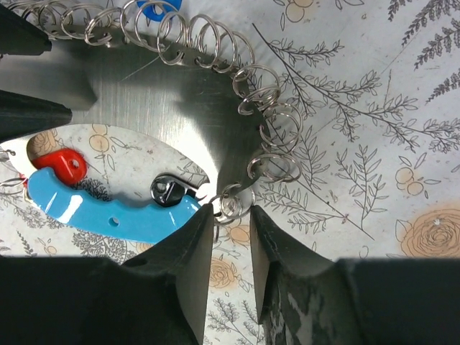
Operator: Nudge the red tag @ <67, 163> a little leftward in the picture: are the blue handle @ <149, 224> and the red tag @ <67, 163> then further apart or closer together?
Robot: further apart
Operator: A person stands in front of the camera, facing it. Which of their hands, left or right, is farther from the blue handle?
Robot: left
